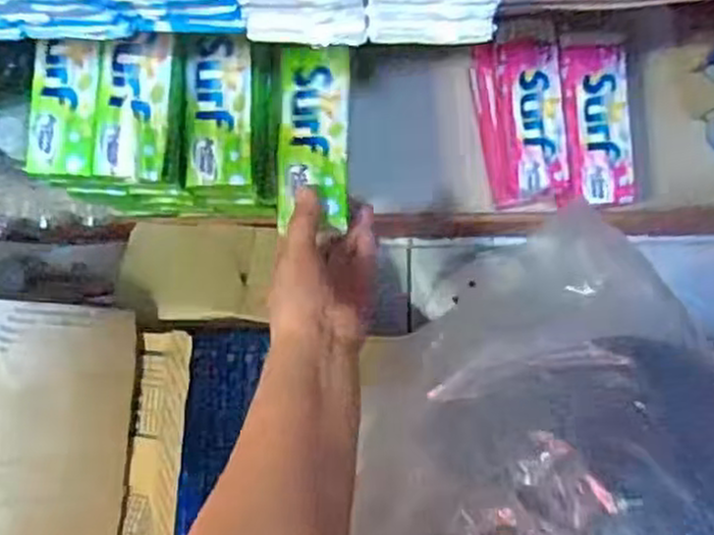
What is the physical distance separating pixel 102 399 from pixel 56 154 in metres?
0.190

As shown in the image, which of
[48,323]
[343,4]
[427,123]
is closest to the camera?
[343,4]

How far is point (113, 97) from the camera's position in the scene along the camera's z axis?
533 mm

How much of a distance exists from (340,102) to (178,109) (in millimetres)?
121

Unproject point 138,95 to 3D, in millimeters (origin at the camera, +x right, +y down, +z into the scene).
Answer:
(-154, -121, 537)

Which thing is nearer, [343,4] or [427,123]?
[343,4]

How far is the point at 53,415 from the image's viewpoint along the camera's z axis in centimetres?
56.0

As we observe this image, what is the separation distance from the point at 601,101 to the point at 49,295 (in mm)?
602

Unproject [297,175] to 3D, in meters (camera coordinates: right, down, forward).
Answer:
(-0.043, -0.067, 0.553)

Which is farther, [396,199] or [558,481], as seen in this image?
[396,199]

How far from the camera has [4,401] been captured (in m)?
0.536

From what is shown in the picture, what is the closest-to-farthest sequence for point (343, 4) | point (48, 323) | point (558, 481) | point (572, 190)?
point (558, 481)
point (343, 4)
point (48, 323)
point (572, 190)

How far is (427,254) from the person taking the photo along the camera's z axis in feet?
2.594

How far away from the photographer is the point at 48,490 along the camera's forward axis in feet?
1.842

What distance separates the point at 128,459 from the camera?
2.014 ft

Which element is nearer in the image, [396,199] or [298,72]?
[298,72]

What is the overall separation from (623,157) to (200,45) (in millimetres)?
355

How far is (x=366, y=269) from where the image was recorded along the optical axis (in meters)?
0.568

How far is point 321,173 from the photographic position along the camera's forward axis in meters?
0.553

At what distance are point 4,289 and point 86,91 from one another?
35.6 centimetres

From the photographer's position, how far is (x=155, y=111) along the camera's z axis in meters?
0.537

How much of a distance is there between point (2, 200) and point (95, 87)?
0.213m

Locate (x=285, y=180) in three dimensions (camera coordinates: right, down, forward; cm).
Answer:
(-5.2, -6.4, 55.8)
